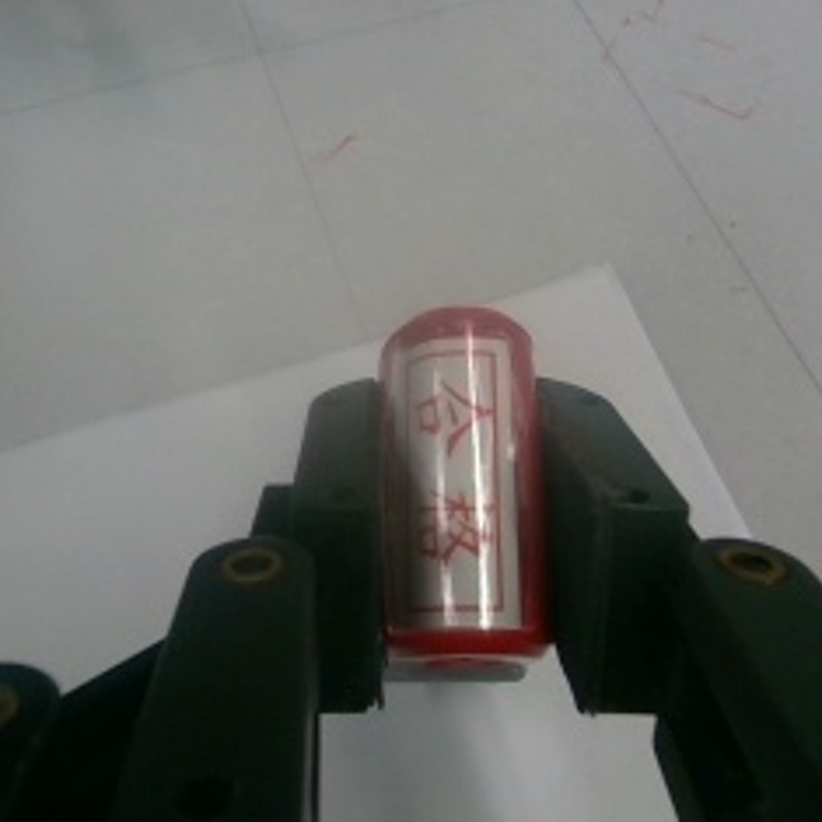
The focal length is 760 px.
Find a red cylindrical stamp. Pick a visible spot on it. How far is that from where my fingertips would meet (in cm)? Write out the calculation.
Where the fingertips would meet: pixel (446, 460), depth ≈ 11.2 cm
Red cylindrical stamp: pixel (459, 491), depth ≈ 9.0 cm
Forward = object depth − fingertip depth = 9.0 − 11.2 = -2.2 cm
Right of the fingertips ≈ 0.0 cm
Down from the fingertips ≈ 0.2 cm
Distance = √(forward² + right² + down²) = √((-2.2)² + 0.0² + 0.2²) = 2.2 cm
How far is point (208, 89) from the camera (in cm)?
20.6
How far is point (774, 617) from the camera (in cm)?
6.3
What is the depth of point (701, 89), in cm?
20.4
